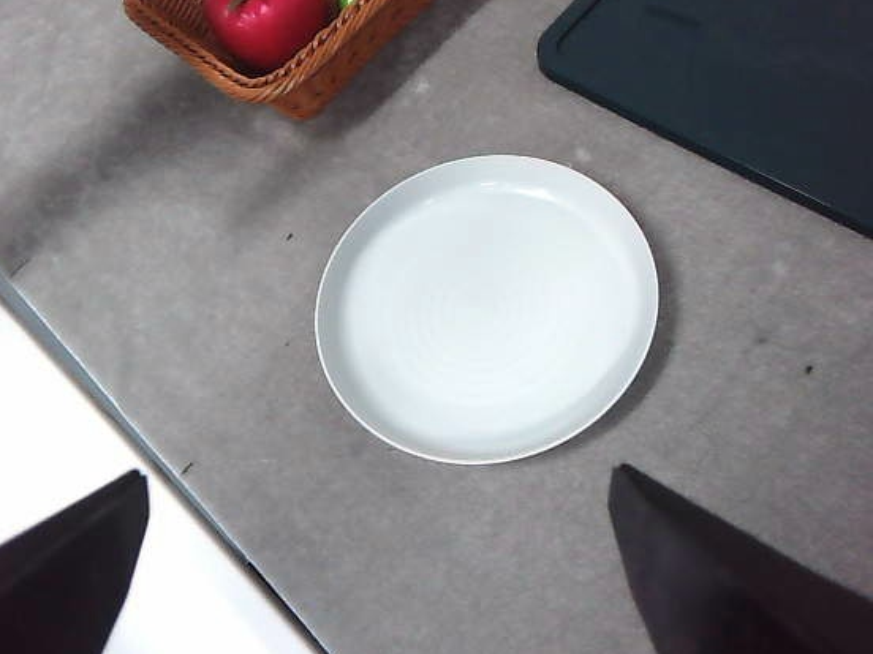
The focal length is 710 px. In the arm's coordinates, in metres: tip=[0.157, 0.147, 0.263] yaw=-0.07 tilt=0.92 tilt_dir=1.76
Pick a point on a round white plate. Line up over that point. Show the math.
Round white plate: at (489, 310)
Going straight down, the gripper lands at: (547, 634)
Gap right in the picture ≈ -0.013 m
Gap up in the picture ≈ 0.165 m
Picture right, in the arm's axes = (cos(yaw), sin(yaw)) = (cos(-0.07), sin(-0.07)) = (0.998, -0.070)
Picture up, in the arm's axes = (-sin(yaw), cos(yaw)) = (0.070, 0.998)
Move = gap right · picture right + gap up · picture up = -0.013 · (0.998, -0.070) + 0.165 · (0.070, 0.998) = (-0.001, 0.166) m
New position = tip + move = (0.157, 0.147) + (-0.001, 0.166) = (0.156, 0.313) m
Length of the move = √((-0.001)² + 0.166²) = 0.166 m
Lined up to begin with (within 0.02 m)? 0.166 ≥ 0.02, so no
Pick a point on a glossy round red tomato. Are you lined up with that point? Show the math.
Glossy round red tomato: at (264, 7)
Going straight down, the gripper lands at: (547, 634)
Gap right in the picture ≈ -0.137 m
Gap up in the picture ≈ 0.379 m
Picture right, in the arm's axes = (cos(yaw), sin(yaw)) = (cos(-0.07), sin(-0.07)) = (0.998, -0.070)
Picture up, in the arm's axes = (-sin(yaw), cos(yaw)) = (0.070, 0.998)
Move = gap right · picture right + gap up · picture up = -0.137 · (0.998, -0.070) + 0.379 · (0.070, 0.998) = (-0.110, 0.388) m
New position = tip + move = (0.157, 0.147) + (-0.110, 0.388) = (0.047, 0.535) m
Length of the move = √((-0.110)² + 0.388²) = 0.403 m
Lined up (within 0.02 m)? 0.403 ≥ 0.02, so no
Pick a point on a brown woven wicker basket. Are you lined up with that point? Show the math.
Brown woven wicker basket: at (321, 71)
Going straight down, the gripper lands at: (547, 634)
Gap right in the picture ≈ -0.104 m
Gap up in the picture ≈ 0.336 m
Picture right, in the arm's axes = (cos(yaw), sin(yaw)) = (cos(-0.07), sin(-0.07)) = (0.998, -0.070)
Picture up, in the arm's axes = (-sin(yaw), cos(yaw)) = (0.070, 0.998)
Move = gap right · picture right + gap up · picture up = -0.104 · (0.998, -0.070) + 0.336 · (0.070, 0.998) = (-0.080, 0.343) m
New position = tip + move = (0.157, 0.147) + (-0.080, 0.343) = (0.077, 0.490) m
Length of the move = √((-0.080)² + 0.343²) = 0.352 m
Lined up (within 0.02 m)? 0.352 ≥ 0.02, so no
